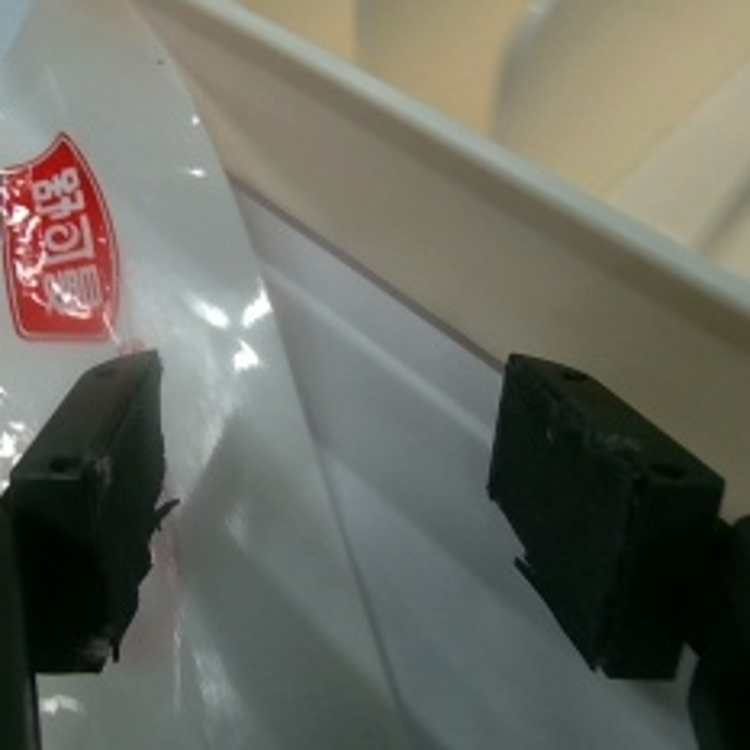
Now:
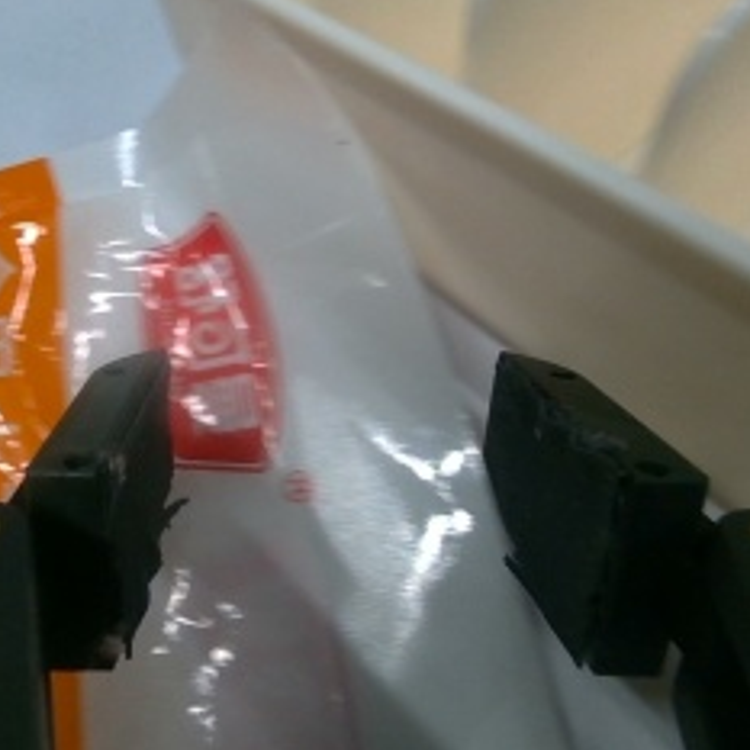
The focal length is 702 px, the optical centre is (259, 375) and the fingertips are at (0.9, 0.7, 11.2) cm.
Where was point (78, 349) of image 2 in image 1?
out of view
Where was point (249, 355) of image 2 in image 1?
[94, 250]
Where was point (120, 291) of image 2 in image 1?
out of view
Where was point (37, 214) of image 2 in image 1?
out of view
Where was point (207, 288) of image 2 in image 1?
[58, 197]
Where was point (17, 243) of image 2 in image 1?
out of view
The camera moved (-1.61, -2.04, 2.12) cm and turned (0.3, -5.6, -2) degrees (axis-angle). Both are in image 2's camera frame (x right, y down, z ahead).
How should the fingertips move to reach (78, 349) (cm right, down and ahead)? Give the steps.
In image 1: out of view, so can't triangulate
Depth by eye ≈ 11.4 cm
Right of the camera = (x − centre x) × depth / focal length = (78 − 259) × 11.4 / 702 = -2.9 cm
Down from the camera = (y − centre y) × depth / focal length = (349 − 375) × 11.4 / 702 = -0.4 cm
Offset = (right, down, depth) − fingertips = (-2.9, -0.4, 11.4) − (0.9, 0.7, 11.2) = (-3.8, -1.1, 0.2) cm
Between the fingers? maybe
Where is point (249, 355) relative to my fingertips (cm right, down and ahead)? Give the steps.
In image 1: (94, 250)
Lens distortion: small
Corrected for the turn = (94, 250) rotated by (-0.3, 5.6, 2) degrees = (169, 252)
Shift in y = 252 − 355 = -103 px
Pixels from centre = 252 − 375 = -123 px
Depth = (focal length × move down − pixels from centre × move ahead) / shift = (702 × (-2.04) − (-123) × 2.12) / (-103) = (-1432.08 − (-260.76)) / (-103) = -1171.32 / (-103) = 11.4 cm
Right of the camera = (x − centre x) × depth / focal length = (249 − 259) × 11.4 / 702 = -0.2 cm
Down from the camera = (y − centre y) × depth / focal length = (355 − 375) × 11.4 / 702 = -0.3 cm
Offset = (right, down, depth) − fingertips = (-0.2, -0.3, 11.4) − (0.9, 0.7, 11.2) = (-1.1, -1.0, 0.2) cm
Between the fingers? yes
